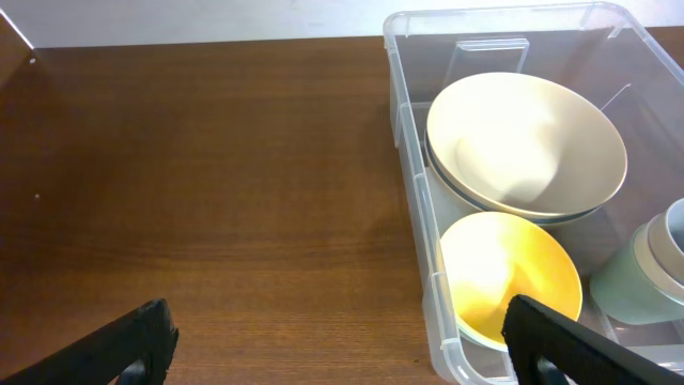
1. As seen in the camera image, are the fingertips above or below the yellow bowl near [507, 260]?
Below
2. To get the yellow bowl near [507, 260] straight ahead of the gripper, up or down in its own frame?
Down
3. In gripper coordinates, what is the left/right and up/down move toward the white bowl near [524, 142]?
Right 0.226 m; down 0.061 m
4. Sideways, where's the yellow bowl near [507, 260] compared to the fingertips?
Right 0.163 m
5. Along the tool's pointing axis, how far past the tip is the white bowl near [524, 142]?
0.346 m
